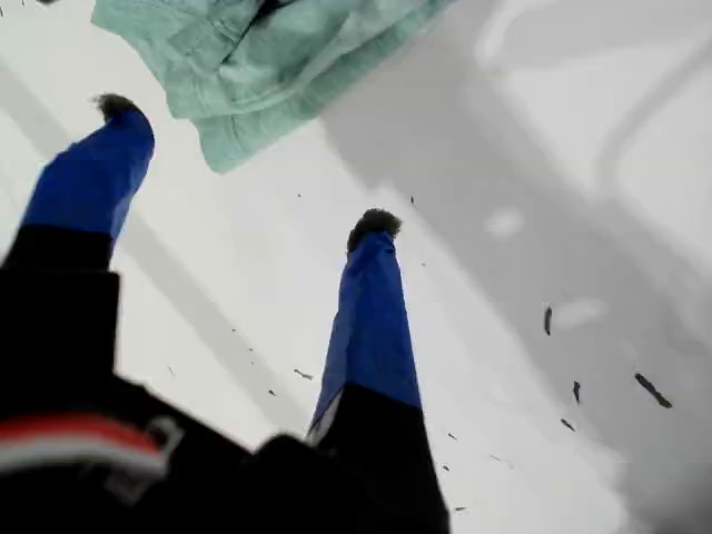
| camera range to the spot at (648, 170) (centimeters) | 15.4 |
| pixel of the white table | (535, 167) |
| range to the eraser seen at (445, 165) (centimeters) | not in frame |
